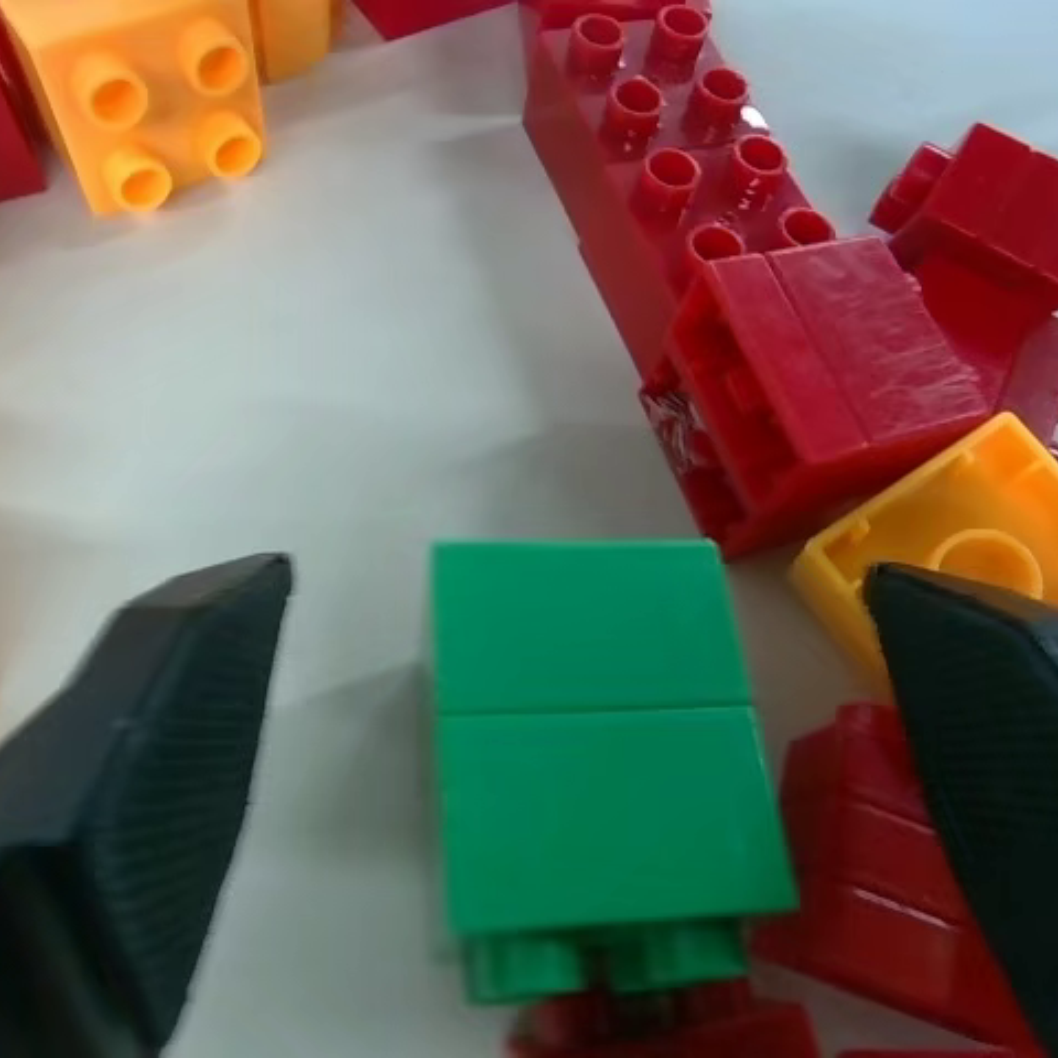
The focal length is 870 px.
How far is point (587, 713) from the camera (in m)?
0.088
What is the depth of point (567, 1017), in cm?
8.6
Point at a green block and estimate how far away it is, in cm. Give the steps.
Pixel: (545, 627)
Edges: (435, 628), (733, 625)
Size in pixels = √((733 - 435)² + (628 - 625)²) = 298 px
Physical size ≈ 3.2 cm
Distance from the camera = focal length × physical size / size in pixels = 870 × 3.2 / 298 = 9.3 cm
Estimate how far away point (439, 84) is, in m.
0.165
